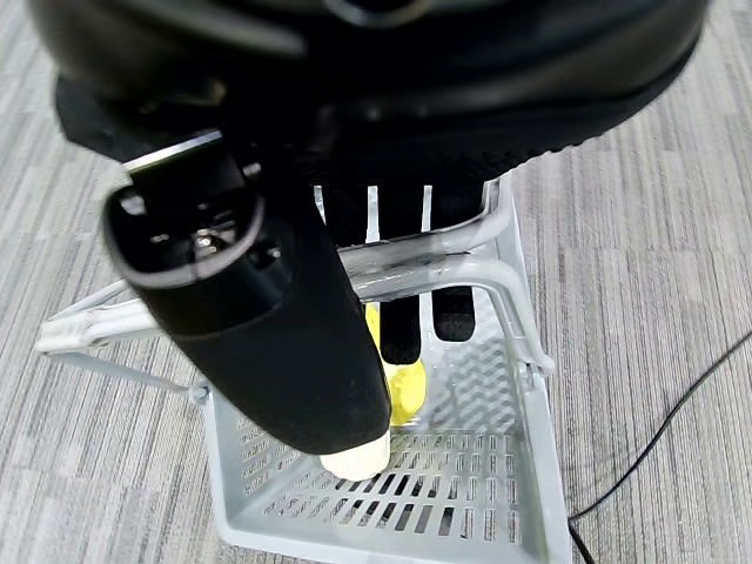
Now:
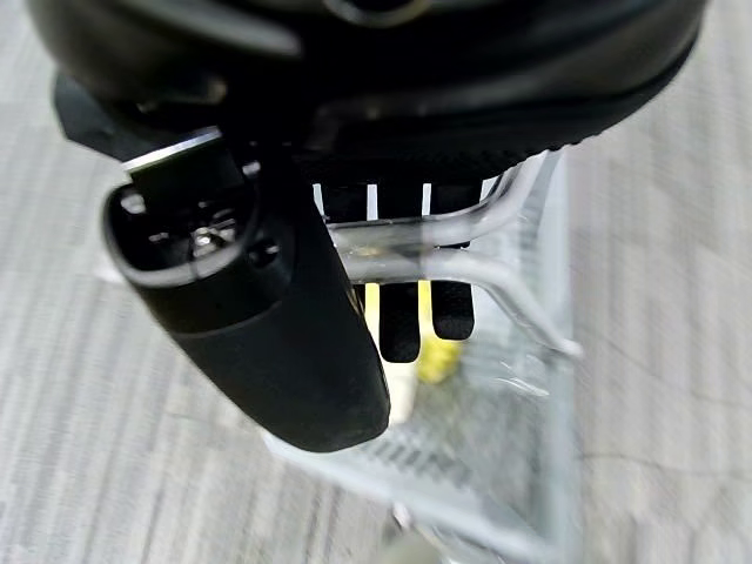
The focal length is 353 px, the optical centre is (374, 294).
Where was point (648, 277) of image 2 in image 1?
hidden
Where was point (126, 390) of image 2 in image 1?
out of view
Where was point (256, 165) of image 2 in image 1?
on the gripper
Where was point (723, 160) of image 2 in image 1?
[517, 216]
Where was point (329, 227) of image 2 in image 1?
moved
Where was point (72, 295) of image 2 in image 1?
out of view
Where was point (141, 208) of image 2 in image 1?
on the gripper
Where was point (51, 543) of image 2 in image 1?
out of view
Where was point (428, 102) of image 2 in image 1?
on the gripper
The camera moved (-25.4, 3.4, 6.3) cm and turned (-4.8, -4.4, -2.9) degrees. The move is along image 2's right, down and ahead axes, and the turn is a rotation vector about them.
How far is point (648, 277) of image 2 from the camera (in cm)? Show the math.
Match in image 1: hidden, so can't triangulate
Estimated depth ≈ 57.8 cm
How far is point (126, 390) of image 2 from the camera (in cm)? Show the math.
Match in image 1: out of view, so can't triangulate
Estimated depth ≈ 73.0 cm
